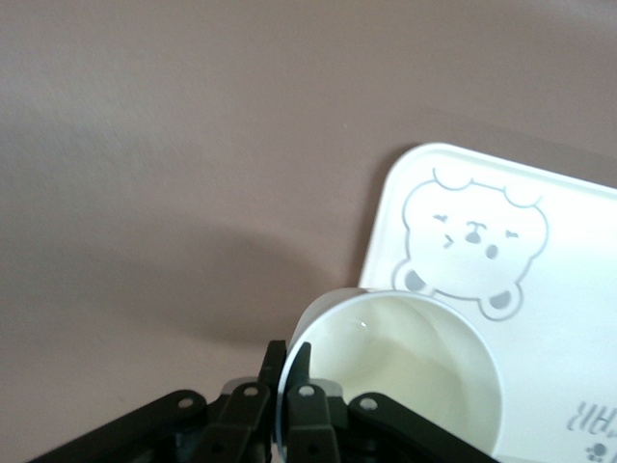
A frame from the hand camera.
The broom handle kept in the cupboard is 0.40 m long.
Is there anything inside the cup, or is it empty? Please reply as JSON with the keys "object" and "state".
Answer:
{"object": "cup", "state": "empty"}
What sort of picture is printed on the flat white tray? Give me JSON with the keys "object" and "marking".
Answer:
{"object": "tray", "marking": "grey line drawing of a cartoon bear face"}
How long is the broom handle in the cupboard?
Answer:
The broom handle is 0.40 m long.
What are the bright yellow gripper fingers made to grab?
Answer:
The gripper fingers are black, not yellow.
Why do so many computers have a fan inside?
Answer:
The fan moves air through the computer to keep its parts from overheating.
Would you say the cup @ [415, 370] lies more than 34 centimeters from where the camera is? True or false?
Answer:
False
